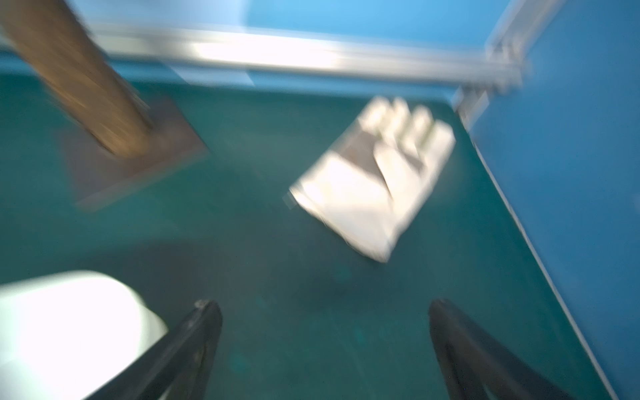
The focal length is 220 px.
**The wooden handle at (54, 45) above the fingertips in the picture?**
yes

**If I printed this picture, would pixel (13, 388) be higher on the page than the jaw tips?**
no

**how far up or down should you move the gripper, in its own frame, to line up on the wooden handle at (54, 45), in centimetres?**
11.0 cm up

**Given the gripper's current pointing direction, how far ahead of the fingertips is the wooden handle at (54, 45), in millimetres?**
~159 mm

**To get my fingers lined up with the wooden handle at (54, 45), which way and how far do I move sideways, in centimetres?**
22.8 cm left

